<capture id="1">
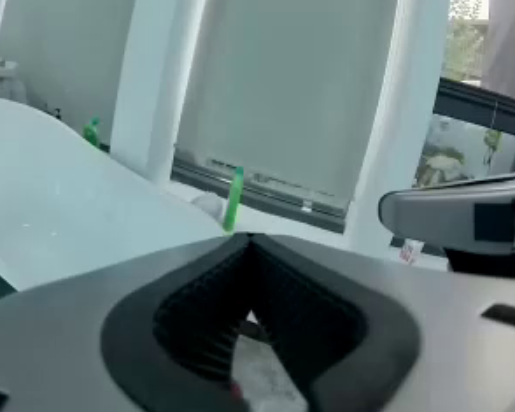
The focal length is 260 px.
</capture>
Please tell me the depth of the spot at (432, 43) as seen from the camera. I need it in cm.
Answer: around 57.7 cm
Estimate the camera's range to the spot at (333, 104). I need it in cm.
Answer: around 87.0 cm
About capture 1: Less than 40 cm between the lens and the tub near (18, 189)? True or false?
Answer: false
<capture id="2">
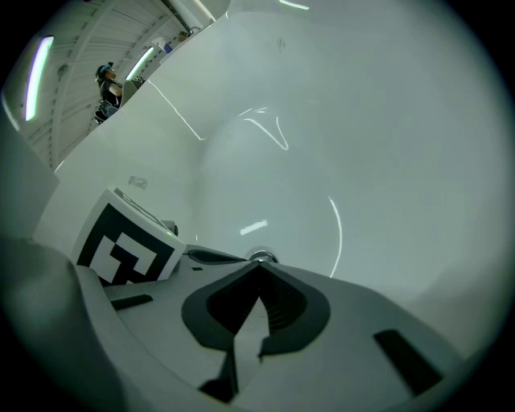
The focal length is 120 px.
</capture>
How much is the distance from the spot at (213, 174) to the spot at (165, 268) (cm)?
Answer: around 38.6 cm
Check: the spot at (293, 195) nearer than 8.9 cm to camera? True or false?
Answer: false
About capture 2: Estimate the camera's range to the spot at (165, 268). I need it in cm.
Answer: around 6.7 cm
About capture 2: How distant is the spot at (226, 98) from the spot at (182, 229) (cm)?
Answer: around 57.3 cm
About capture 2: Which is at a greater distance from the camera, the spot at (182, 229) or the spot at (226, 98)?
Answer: the spot at (226, 98)
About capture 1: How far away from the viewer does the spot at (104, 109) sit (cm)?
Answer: around 110.4 cm
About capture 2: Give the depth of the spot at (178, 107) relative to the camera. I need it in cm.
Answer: around 43.3 cm
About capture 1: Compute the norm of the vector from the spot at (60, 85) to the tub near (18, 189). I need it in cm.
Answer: around 63.8 cm
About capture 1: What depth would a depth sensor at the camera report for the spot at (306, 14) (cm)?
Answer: around 76.0 cm
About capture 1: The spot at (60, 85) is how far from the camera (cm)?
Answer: around 112.0 cm
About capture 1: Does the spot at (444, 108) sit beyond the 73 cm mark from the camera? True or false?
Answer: true
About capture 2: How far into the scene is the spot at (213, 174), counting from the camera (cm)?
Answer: around 41.0 cm
